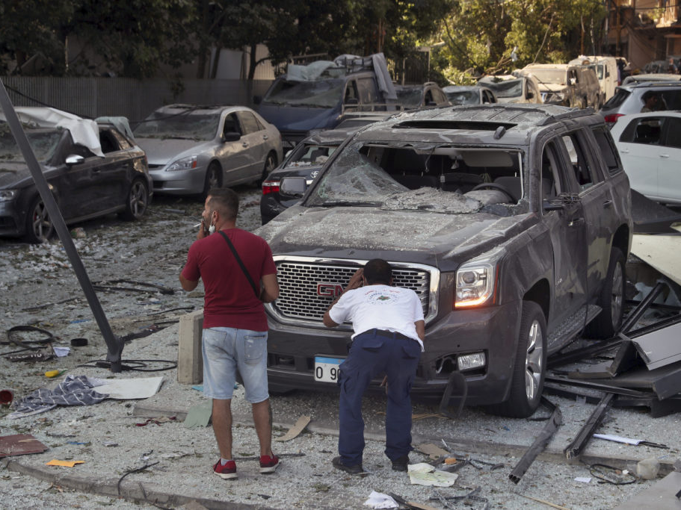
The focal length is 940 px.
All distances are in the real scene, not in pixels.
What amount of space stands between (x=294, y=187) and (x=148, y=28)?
15.0 m

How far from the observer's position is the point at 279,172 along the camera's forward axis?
11780 millimetres

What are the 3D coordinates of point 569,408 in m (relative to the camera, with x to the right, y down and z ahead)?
(1.51, 1.01, 6.25)

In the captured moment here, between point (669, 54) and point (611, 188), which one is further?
point (669, 54)

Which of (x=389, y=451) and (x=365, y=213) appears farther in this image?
(x=365, y=213)

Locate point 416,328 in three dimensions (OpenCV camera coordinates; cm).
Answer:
(42, 40, 520)

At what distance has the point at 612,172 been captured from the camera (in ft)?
28.3

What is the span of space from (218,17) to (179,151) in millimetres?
10331

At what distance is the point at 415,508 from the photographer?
15.5 ft

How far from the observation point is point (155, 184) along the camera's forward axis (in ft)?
52.8

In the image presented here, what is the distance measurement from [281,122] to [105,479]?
52.3 ft

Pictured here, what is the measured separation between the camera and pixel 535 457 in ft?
17.5

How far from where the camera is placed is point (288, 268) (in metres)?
5.86

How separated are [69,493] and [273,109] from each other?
16.5 metres

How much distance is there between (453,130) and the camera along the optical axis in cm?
713

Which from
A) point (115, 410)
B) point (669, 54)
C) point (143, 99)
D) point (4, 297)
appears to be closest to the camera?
point (115, 410)

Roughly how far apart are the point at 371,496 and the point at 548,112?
13.0ft

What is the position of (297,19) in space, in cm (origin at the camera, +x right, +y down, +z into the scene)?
(-143, -776, 3112)

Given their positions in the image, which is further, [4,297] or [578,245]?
[4,297]

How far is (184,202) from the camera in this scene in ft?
55.8

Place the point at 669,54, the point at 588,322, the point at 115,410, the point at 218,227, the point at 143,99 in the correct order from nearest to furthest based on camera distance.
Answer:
1. the point at 218,227
2. the point at 115,410
3. the point at 588,322
4. the point at 143,99
5. the point at 669,54

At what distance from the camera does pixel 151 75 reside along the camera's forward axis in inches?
956

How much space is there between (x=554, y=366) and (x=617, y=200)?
2008mm
